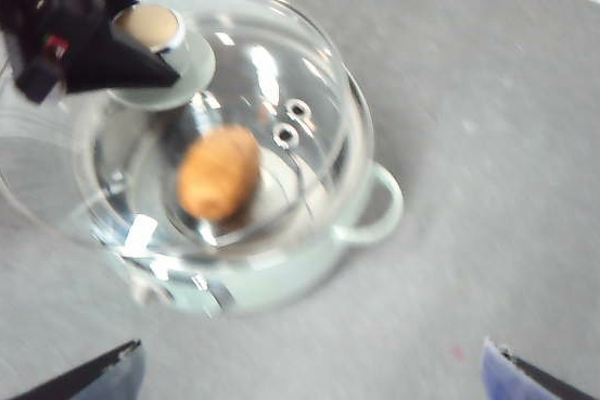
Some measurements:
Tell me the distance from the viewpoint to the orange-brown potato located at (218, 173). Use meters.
0.409 meters
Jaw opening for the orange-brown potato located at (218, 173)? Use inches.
2.6 inches
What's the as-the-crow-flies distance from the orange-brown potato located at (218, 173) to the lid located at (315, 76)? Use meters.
0.121 meters
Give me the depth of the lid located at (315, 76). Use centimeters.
42.9 centimeters
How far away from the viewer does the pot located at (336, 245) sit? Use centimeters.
41.2 centimeters
